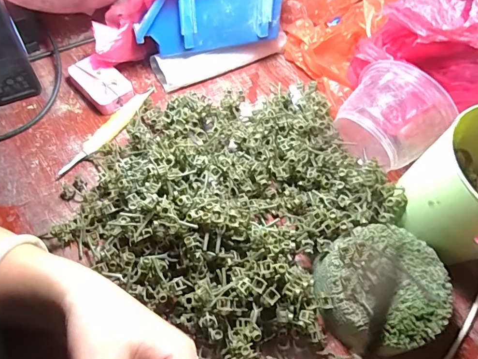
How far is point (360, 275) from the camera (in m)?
0.282
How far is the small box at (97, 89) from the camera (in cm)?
40.7
